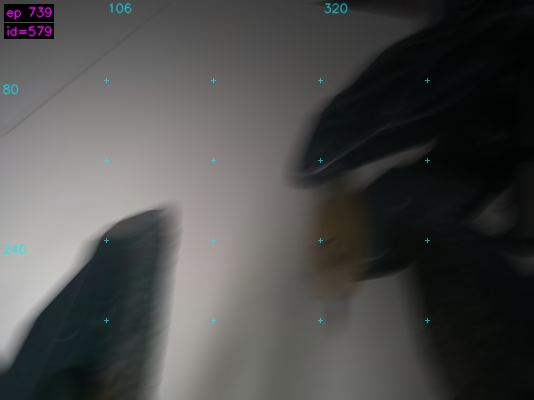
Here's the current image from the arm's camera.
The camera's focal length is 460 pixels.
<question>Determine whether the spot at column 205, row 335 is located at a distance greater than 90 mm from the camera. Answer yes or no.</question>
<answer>Yes.</answer>
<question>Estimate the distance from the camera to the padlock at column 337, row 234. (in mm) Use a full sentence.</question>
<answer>Measured from the camera, the padlock at column 337, row 234 is 96 mm away.</answer>
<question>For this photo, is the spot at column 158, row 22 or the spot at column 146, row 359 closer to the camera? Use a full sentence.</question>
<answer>The spot at column 158, row 22 and the spot at column 146, row 359 differ in depth, and the closer of them is the spot at column 146, row 359.</answer>
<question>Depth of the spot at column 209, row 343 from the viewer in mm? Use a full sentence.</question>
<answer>Measured from the camera, the spot at column 209, row 343 is 200 mm away.</answer>
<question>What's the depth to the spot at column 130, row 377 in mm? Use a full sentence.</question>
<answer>Seen from the camera, the spot at column 130, row 377 lies at a depth of 70 mm.</answer>
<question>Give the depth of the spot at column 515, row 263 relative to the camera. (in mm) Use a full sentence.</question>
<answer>The depth at the spot at column 515, row 263 is 72 mm.</answer>
